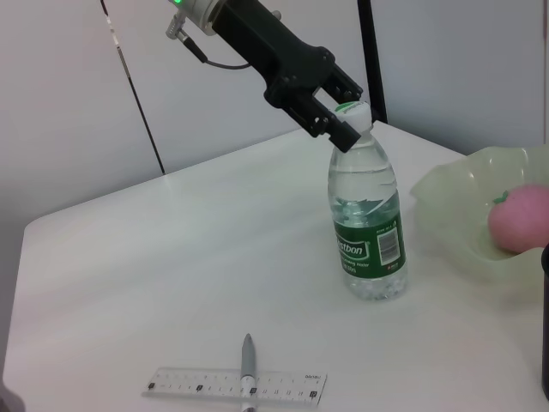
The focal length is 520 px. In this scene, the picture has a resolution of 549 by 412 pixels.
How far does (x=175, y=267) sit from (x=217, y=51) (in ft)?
1.287

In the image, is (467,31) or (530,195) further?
(467,31)

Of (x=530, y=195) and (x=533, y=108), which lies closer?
(x=530, y=195)

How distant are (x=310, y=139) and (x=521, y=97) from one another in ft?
1.150

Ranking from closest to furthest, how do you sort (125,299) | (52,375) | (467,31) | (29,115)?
(52,375)
(125,299)
(467,31)
(29,115)

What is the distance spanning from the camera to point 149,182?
85.4 cm

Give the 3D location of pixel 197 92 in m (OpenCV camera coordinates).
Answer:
(-0.135, -0.188, 0.850)

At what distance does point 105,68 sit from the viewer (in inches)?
30.90

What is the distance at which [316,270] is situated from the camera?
21.11 inches

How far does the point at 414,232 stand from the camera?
0.561m

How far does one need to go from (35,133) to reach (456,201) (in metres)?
0.607

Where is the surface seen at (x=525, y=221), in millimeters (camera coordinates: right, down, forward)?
(215, 13, 460)

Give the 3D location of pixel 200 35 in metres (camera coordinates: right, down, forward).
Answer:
(-0.125, -0.267, 0.814)

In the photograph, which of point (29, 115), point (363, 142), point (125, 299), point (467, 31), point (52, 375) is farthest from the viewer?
point (29, 115)

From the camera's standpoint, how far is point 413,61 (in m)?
0.807

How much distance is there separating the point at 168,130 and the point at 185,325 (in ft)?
1.446

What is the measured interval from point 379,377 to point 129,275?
0.332 m

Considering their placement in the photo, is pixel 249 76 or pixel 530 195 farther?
pixel 249 76

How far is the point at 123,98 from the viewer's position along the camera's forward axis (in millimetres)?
812

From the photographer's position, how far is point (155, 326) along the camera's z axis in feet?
1.678

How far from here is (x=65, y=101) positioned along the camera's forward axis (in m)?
0.782

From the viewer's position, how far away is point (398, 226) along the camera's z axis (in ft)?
1.465

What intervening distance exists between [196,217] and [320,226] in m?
0.186
